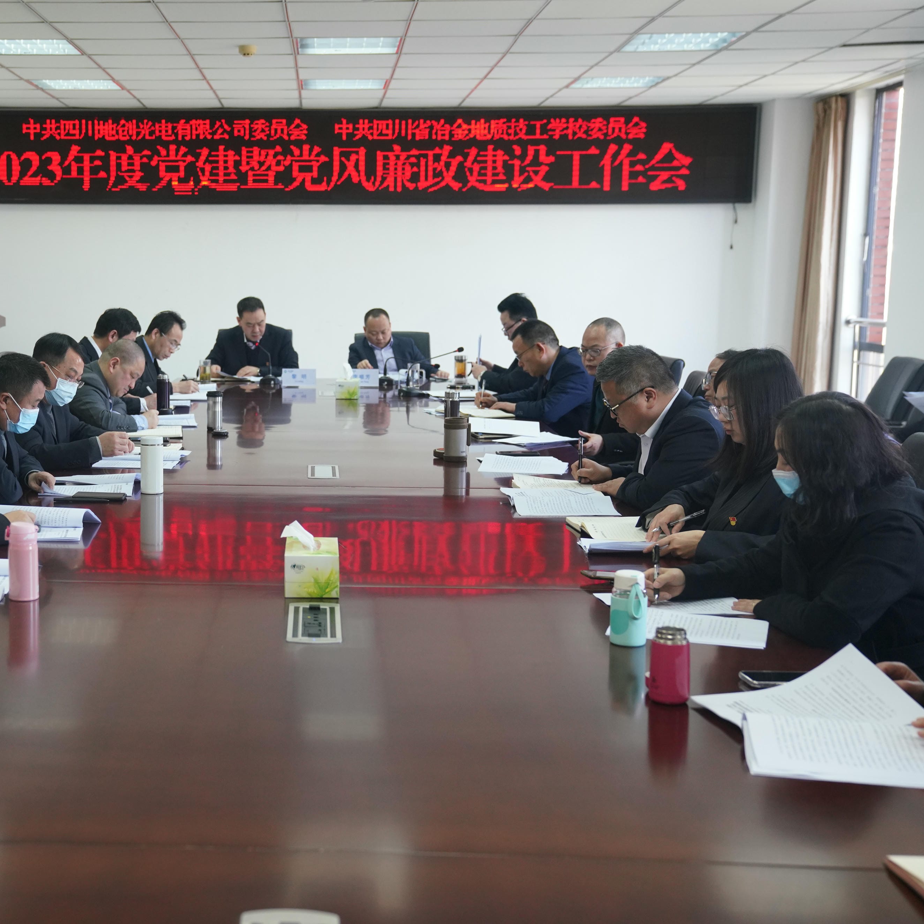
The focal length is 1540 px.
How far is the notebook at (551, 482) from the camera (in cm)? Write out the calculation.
Opposite edges: (511, 481), (577, 481)
True size parallel to the image plane ≈ 21.0 cm
Size in the image = 577 - 511 = 66 px
Distance = focal length · true size / size in the image = 1540 · 21.0 / 66 = 490.0 cm
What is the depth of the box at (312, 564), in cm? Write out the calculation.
Opposite edges: (315, 538), (314, 598)
True size parallel to the image plane ≈ 13.5 cm
Size in the image = √((315 - 314)² + (598 - 538)²) = 60 px
Distance = focal length · true size / size in the image = 1540 · 13.5 / 60 = 346.5 cm
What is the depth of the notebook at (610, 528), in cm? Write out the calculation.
Opposite edges: (566, 523), (636, 523)
True size parallel to the image plane ≈ 19.8 cm
Size in the image = 636 - 566 = 70 px
Distance = focal length · true size / size in the image = 1540 · 19.8 / 70 = 435.6 cm
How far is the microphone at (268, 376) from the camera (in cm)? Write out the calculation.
Opposite edges: (268, 352), (263, 388)
True size parallel to the image plane ≈ 22.9 cm
Size in the image = √((268 - 263)² + (388 - 352)²) = 36 px
Distance = focal length · true size / size in the image = 1540 · 22.9 / 36 = 979.6 cm
